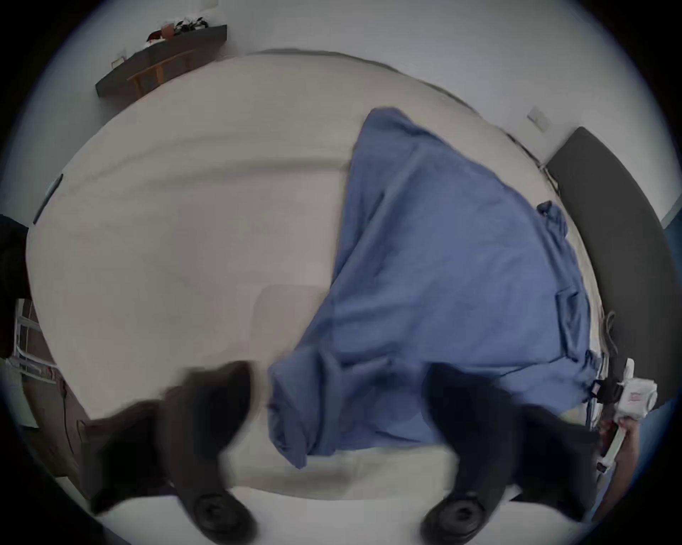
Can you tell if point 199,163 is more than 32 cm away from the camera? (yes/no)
No
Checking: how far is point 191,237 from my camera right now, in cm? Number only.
13.4
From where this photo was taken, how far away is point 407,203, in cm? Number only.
20.9
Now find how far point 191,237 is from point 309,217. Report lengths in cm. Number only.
10.2
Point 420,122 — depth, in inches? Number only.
12.6
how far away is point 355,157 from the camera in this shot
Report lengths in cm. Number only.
21.0
